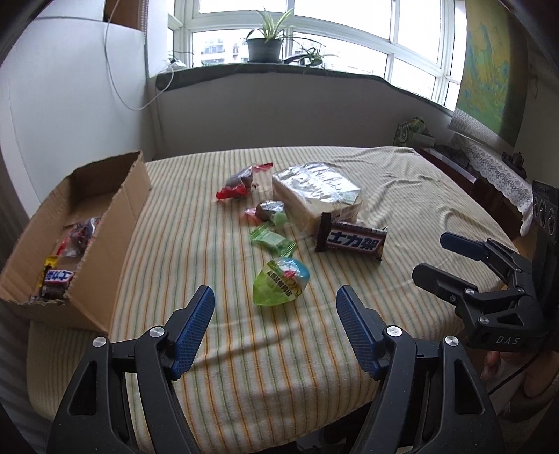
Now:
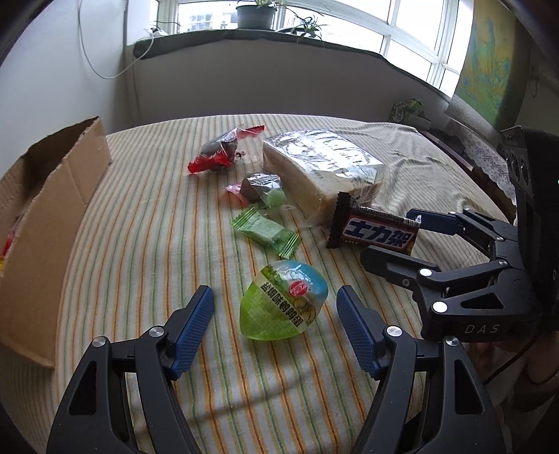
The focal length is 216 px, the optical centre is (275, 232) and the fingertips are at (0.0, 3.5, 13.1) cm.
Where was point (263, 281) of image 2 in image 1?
[268, 270]
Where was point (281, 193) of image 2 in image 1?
[283, 214]
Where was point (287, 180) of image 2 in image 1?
[288, 205]
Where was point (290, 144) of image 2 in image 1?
[291, 177]
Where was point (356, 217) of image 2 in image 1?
[335, 229]
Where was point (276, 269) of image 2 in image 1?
[276, 262]
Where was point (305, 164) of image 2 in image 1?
[300, 193]
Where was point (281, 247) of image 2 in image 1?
[282, 251]
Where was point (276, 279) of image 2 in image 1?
[276, 268]
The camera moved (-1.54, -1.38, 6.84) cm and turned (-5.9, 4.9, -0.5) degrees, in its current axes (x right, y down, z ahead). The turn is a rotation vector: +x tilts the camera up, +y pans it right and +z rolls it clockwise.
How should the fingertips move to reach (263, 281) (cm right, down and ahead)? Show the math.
Match in image 1: (268, 270)
Lens distortion: small
Corrected for the turn = (268, 270) rotated by (5.9, -4.9, 0.5) degrees = (249, 247)
Disparity in y = 247 - 281 = -34 px
Pixels from centre = 247 - 232 = 15 px
Depth = (focal length * move down - pixels from centre * move ahead) / disparity = (216 * (-1.38) - 15 * 6.84) / (-34) = (-298.08 - 102.6) / (-34) = -400.68 / (-34) = 11.8 cm
Right of the camera = (x - centre x) * depth / focal length = (263 - 275) * 11.8 / 216 = -0.7 cm
Down from the camera = (y - centre y) * depth / focal length = (281 - 232) * 11.8 / 216 = 2.7 cm
From the fingertips = (right, down, depth) - fingertips = (-0.7, 2.7, 11.8) - (0.0, 3.5, 13.1) = (-0.7, -0.8, -1.3) cm
Is that point where the fingertips would close? maybe
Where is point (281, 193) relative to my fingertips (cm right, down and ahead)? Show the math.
Match in image 1: (283, 214)
Lens distortion: small
Corrected for the turn = (283, 214) rotated by (5.9, -4.9, 0.5) degrees = (265, 191)
Disparity in x = 265 - 281 = -16 px
Pixels from centre = 265 - 275 = -10 px
Depth = (focal length * move right - pixels from centre * move ahead) / disparity = (216 * (-1.54) - (-10) * 6.84) / (-16) = (-332.64 - (-68.4)) / (-16) = -264.24 / (-16) = 16.5 cm
Right of the camera = (x - centre x) * depth / focal length = (281 - 275) * 16.5 / 216 = 0.5 cm
Down from the camera = (y - centre y) * depth / focal length = (193 - 232) * 16.5 / 216 = -3.0 cm
From the fingertips = (right, down, depth) - fingertips = (0.5, -3.0, 16.5) - (0.0, 3.5, 13.1) = (0.5, -6.5, 3.4) cm
Is that point where the fingertips would close? no
